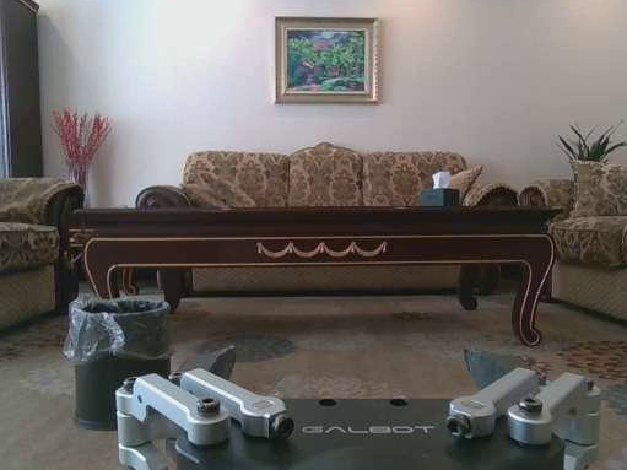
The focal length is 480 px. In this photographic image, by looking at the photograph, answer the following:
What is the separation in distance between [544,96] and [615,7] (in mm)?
895

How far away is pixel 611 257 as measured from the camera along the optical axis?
6.287 feet

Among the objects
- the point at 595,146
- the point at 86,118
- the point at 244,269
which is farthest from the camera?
the point at 86,118

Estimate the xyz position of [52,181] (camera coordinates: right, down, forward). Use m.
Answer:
(-1.228, -0.253, 2.290)

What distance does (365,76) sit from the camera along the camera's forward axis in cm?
369.4

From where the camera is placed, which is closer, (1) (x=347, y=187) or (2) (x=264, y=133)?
(1) (x=347, y=187)

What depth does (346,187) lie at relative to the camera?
3423 mm

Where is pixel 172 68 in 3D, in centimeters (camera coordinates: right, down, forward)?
(-107.0, -126.7, 369.9)

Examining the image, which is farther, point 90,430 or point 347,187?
point 347,187

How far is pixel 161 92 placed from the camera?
3707 mm

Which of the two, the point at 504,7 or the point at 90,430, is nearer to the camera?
the point at 90,430

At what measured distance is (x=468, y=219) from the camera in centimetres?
167.5

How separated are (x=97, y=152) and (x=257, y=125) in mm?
1233

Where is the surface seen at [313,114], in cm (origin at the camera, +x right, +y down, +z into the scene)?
(0.1, -92.4, 372.0)

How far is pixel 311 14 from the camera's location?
3691 millimetres

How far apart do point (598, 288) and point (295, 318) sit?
1364 mm

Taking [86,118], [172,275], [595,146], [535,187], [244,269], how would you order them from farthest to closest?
[86,118], [595,146], [244,269], [535,187], [172,275]

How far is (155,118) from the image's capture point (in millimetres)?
3714

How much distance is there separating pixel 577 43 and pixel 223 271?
3.217m

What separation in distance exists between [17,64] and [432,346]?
3.405m

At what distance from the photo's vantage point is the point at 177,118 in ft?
12.189

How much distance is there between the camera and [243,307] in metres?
2.554

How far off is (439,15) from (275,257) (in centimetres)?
289.6
